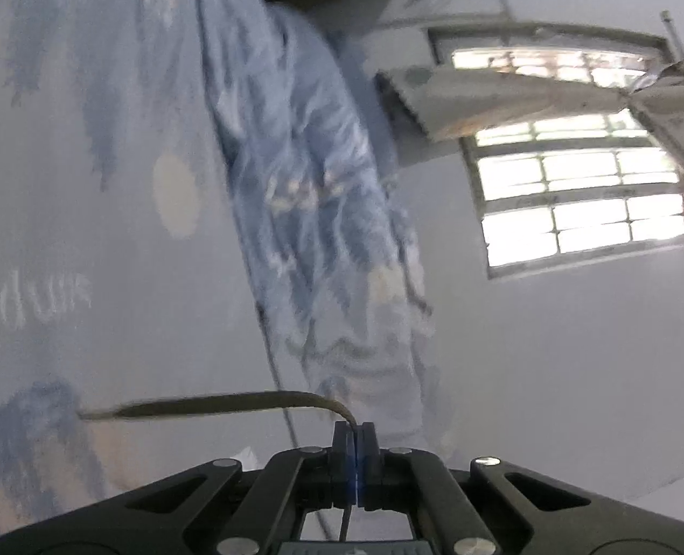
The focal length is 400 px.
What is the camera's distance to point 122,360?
224 mm

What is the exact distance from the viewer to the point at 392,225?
1026 millimetres

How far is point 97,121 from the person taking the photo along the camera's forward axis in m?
0.234

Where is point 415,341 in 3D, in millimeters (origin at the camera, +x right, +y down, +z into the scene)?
(201, 172, 1077)

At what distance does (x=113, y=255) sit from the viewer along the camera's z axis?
0.238m

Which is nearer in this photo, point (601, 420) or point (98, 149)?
point (98, 149)

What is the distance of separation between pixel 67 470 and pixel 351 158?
86.3 cm

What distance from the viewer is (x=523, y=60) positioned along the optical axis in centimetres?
129.8

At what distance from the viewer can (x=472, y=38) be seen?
1274 mm

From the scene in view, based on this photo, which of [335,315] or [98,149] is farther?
[335,315]

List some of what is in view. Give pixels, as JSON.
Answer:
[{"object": "brown lace", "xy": [226, 406]}, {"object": "barred window", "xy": [586, 199]}]

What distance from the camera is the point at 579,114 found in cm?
117.5

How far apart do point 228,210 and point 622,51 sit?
177.8cm

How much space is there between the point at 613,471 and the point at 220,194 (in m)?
1.811

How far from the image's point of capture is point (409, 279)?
109.3 cm

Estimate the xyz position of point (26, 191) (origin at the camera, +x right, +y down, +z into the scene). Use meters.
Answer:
(-0.166, -0.052, 0.161)

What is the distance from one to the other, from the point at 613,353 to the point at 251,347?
1430 millimetres
